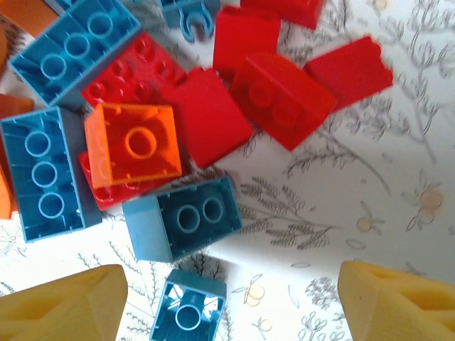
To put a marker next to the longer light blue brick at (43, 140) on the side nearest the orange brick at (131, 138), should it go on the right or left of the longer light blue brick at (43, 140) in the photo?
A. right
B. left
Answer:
A. right
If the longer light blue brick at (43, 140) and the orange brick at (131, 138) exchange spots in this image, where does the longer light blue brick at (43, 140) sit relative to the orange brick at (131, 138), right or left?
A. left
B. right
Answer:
B. right
